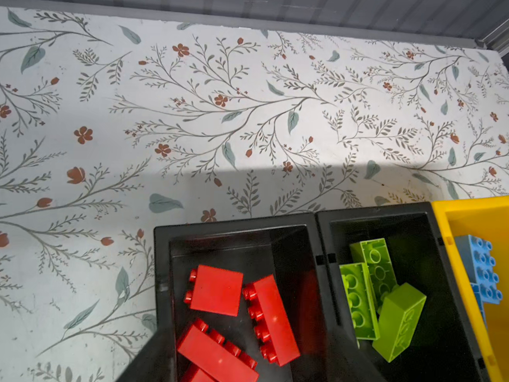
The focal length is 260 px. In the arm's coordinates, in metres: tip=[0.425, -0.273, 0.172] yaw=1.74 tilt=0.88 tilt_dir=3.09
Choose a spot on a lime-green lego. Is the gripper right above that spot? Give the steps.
Lime-green lego: at (406, 299)
Spot straight below the gripper: (206, 322)
Offset right in the picture: about 0.169 m
Offset up in the picture: about 0.016 m
Picture right, in the arm's axes = (cos(yaw), sin(yaw)) = (cos(1.74), sin(1.74)) = (-0.168, 0.986)
Picture up, in the arm's axes = (-sin(yaw), cos(yaw)) = (-0.986, -0.168)
Move = offset right * picture right + offset up * picture up = 0.169 * (-0.168, 0.986) + 0.016 * (-0.986, -0.168) = (-0.044, 0.164) m
New position = tip + move = (0.425, -0.273) + (-0.044, 0.164) = (0.381, -0.109) m
Length of the move = sqrt((-0.044)^2 + 0.164^2) = 0.170 m
Lined up (within 0.02 m)? 0.170 >= 0.02, so no
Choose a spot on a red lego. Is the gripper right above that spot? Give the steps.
Red lego: at (279, 349)
Spot straight below the gripper: (206, 322)
Offset right in the picture: about 0.059 m
Offset up in the picture: about -0.020 m
Picture right, in the arm's axes = (cos(yaw), sin(yaw)) = (cos(1.74), sin(1.74)) = (-0.168, 0.986)
Picture up, in the arm's axes = (-sin(yaw), cos(yaw)) = (-0.986, -0.168)
Move = offset right * picture right + offset up * picture up = 0.059 * (-0.168, 0.986) + (-0.020) * (-0.986, -0.168) = (0.010, 0.062) m
New position = tip + move = (0.425, -0.273) + (0.010, 0.062) = (0.435, -0.211) m
Length of the move = sqrt(0.010^2 + 0.062^2) = 0.063 m
Lined up (within 0.02 m)? 0.063 >= 0.02, so no
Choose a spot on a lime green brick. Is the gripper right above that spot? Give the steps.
Lime green brick: at (370, 252)
Spot straight below the gripper: (206, 322)
Offset right in the picture: about 0.165 m
Offset up in the picture: about 0.058 m
Picture right, in the arm's axes = (cos(yaw), sin(yaw)) = (cos(1.74), sin(1.74)) = (-0.168, 0.986)
Picture up, in the arm's axes = (-sin(yaw), cos(yaw)) = (-0.986, -0.168)
Move = offset right * picture right + offset up * picture up = 0.165 * (-0.168, 0.986) + 0.058 * (-0.986, -0.168) = (-0.085, 0.153) m
New position = tip + move = (0.425, -0.273) + (-0.085, 0.153) = (0.340, -0.120) m
Length of the move = sqrt((-0.085)^2 + 0.153^2) = 0.175 m
Lined up (within 0.02 m)? 0.175 >= 0.02, so no
